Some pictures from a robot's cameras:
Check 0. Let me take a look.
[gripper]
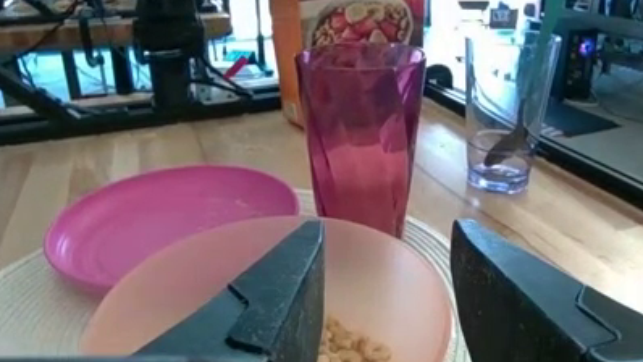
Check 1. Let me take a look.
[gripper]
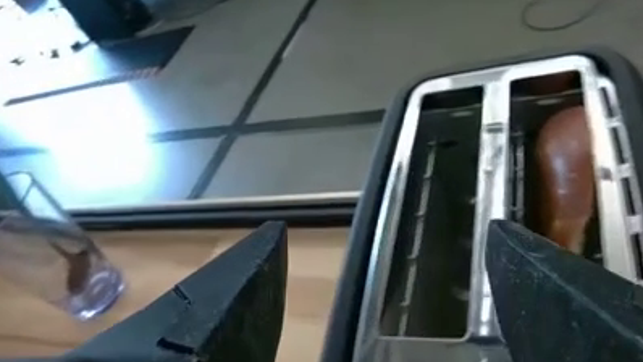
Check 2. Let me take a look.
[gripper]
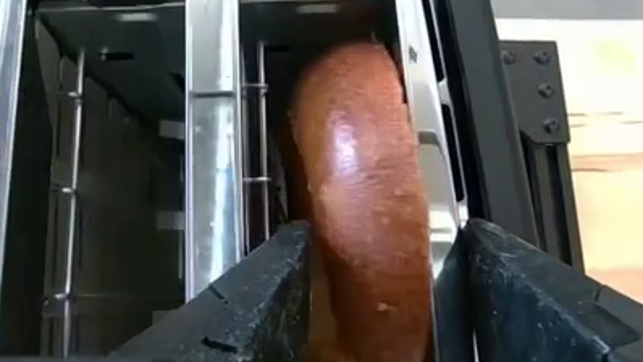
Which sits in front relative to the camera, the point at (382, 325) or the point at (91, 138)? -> The point at (382, 325).
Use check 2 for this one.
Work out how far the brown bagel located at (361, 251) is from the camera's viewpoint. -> Approx. 10.1 cm.
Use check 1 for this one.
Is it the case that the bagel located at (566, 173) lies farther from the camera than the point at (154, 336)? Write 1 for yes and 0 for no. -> 1
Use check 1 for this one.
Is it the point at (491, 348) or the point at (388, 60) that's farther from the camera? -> The point at (388, 60).
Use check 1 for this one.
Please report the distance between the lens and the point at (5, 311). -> Approx. 61.0 cm.
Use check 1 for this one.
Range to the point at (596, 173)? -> Approx. 19.8 cm.
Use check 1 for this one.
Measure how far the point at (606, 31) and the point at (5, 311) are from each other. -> Approx. 183.5 cm.
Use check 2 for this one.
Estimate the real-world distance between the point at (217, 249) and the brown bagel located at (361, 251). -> Approx. 2.7 cm.
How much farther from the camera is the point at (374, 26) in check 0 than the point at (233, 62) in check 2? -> 56.5 cm.
